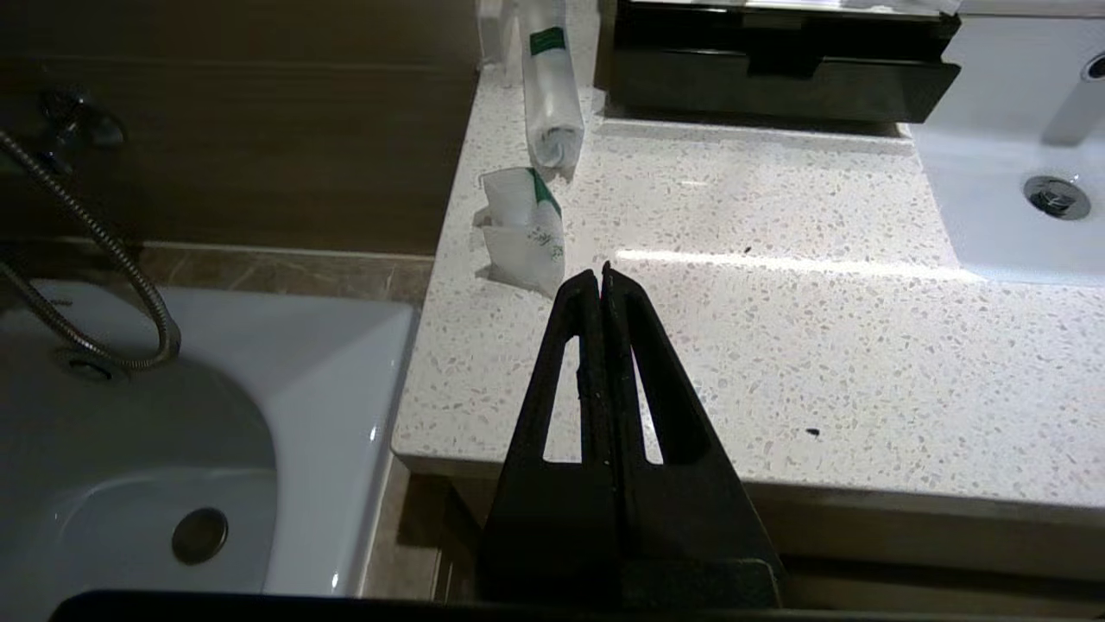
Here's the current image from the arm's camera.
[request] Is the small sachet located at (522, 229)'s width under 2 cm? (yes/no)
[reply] No.
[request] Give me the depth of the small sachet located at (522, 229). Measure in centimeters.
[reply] 30.2
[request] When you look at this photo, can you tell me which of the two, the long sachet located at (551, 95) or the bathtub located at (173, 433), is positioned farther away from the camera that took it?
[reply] bathtub
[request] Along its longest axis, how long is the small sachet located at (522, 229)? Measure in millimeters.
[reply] 67
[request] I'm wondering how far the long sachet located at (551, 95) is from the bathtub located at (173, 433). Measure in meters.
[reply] 0.729
